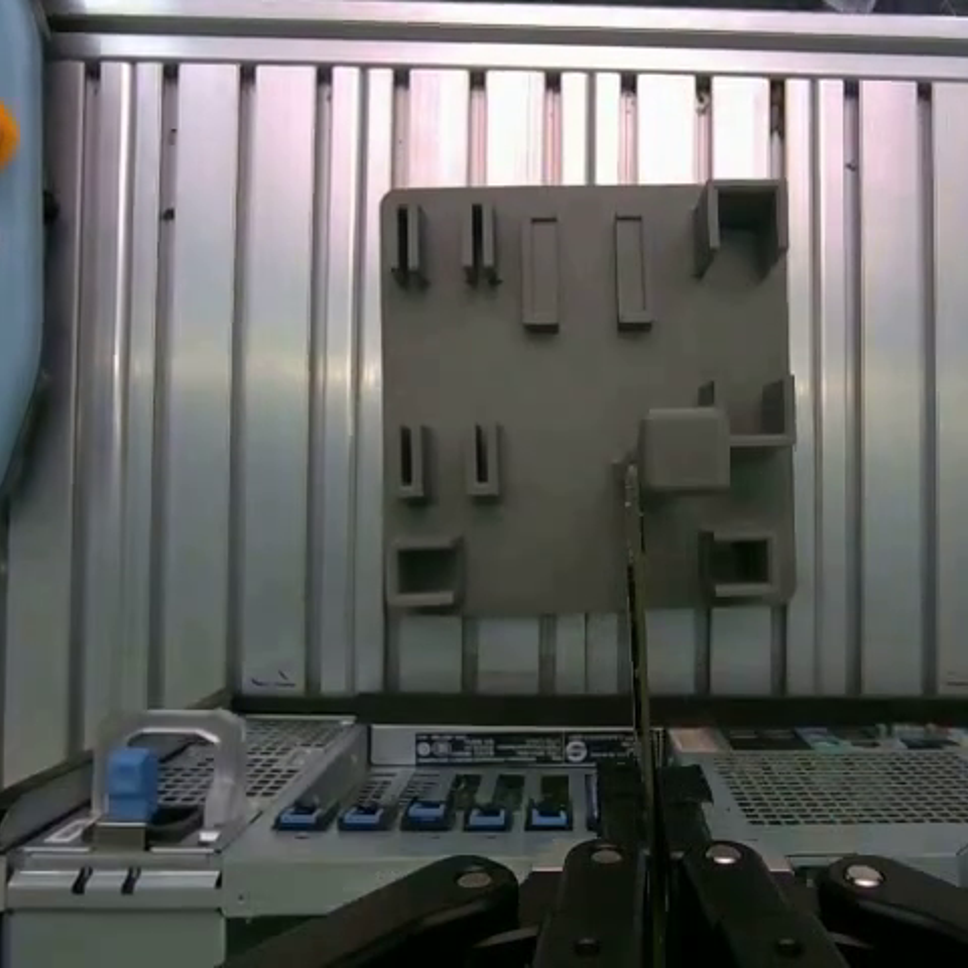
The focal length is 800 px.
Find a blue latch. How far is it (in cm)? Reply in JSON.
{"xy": [132, 767], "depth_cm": 24.1}
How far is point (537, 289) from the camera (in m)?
0.40
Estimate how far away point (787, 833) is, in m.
0.26
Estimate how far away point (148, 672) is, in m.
0.40
